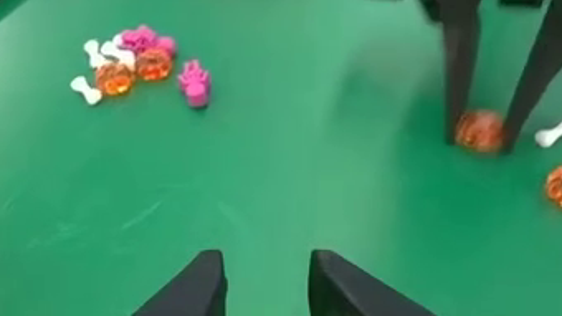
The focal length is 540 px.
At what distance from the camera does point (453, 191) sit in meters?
0.27

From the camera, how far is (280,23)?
0.38 meters

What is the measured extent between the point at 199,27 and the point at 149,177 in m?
0.14

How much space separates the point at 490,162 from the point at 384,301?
0.729 feet

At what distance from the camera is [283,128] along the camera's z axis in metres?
0.30

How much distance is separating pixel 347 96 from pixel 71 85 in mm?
170

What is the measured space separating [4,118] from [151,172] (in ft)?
0.35

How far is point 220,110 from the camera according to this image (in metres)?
0.31

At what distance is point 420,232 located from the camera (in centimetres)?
25.3

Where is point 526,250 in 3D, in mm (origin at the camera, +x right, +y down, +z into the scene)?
(107, 41, 247)

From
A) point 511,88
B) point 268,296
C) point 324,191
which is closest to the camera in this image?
point 268,296

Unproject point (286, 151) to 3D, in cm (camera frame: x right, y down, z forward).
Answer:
(0.2, -0.3, 29.0)

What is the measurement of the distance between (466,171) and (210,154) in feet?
0.43

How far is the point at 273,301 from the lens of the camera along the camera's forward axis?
0.740 feet

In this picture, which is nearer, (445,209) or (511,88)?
(445,209)

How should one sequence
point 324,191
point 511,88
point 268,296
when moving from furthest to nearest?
point 511,88
point 324,191
point 268,296

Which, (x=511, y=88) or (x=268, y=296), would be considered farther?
(x=511, y=88)

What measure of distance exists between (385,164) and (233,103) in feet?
0.31

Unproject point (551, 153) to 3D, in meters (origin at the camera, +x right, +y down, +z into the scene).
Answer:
(0.136, -0.002, 0.290)

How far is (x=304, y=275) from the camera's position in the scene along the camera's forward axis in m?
0.23

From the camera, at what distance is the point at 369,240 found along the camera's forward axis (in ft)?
0.82

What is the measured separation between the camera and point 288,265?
0.783ft
